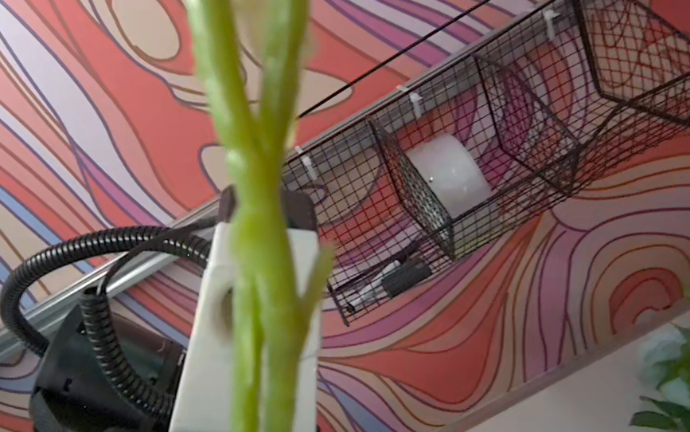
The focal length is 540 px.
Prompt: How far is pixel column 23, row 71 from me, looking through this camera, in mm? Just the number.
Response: 497

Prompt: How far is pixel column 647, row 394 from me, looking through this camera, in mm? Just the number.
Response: 664

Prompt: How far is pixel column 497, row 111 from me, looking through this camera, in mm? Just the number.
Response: 635

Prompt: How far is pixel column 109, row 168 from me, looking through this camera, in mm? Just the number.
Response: 553

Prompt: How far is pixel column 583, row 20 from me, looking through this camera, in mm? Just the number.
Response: 616

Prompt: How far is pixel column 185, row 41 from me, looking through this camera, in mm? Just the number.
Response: 537

